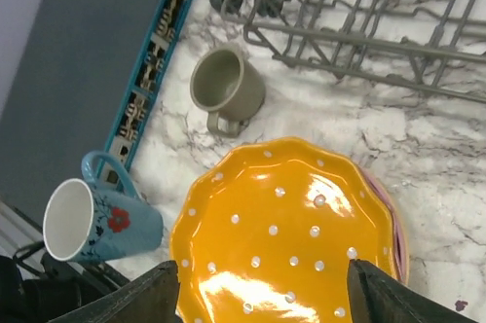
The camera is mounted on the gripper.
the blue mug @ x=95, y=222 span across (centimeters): 11.4
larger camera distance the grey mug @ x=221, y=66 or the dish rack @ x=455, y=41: grey mug
